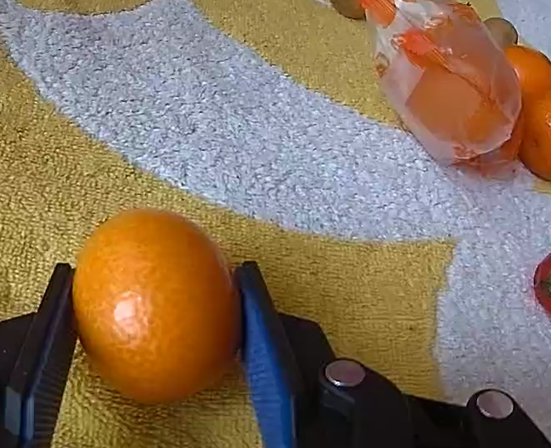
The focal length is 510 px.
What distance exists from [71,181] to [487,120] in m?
0.13

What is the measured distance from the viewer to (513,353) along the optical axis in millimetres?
162

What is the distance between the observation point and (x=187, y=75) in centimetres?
18.9

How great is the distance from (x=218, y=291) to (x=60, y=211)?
0.06 metres

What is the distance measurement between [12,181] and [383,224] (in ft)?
0.41

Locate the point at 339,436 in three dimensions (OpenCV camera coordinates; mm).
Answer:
(12, 34, 78)

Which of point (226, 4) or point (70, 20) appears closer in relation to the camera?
point (70, 20)

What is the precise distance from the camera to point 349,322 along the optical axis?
15.2 centimetres

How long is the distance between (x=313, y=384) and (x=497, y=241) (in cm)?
13.2

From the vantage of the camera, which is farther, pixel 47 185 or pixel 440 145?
pixel 440 145

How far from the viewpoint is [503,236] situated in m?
0.19

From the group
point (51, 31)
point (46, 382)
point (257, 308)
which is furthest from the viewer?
point (51, 31)

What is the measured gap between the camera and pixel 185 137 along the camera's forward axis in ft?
0.56

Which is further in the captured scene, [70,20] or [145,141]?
[70,20]

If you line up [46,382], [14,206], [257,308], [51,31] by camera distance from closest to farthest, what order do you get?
[46,382] → [257,308] → [14,206] → [51,31]

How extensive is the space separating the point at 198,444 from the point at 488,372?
0.317ft

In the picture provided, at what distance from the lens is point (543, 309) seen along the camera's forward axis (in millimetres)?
176

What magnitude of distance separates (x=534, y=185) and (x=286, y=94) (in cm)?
12.4

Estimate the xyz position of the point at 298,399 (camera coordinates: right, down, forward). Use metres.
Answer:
(0.005, 0.029, 0.080)

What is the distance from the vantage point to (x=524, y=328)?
0.17 metres

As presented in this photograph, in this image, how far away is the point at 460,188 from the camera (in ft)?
0.65

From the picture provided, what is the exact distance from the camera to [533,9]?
334 millimetres

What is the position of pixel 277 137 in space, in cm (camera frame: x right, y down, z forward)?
(0.1, -3.1, 18.6)
